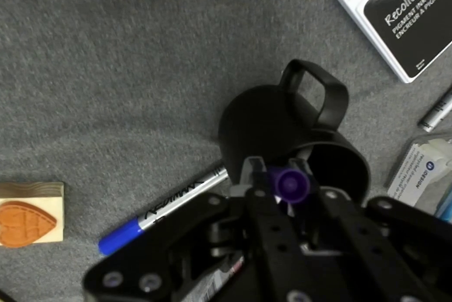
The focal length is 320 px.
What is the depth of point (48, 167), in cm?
25.8
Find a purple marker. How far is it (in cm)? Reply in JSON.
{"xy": [292, 185], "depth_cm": 15.1}
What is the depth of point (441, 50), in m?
0.287
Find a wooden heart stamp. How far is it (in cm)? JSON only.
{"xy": [26, 221], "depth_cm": 25.4}
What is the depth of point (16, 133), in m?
0.234
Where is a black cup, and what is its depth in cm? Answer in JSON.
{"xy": [263, 119], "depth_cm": 22.0}
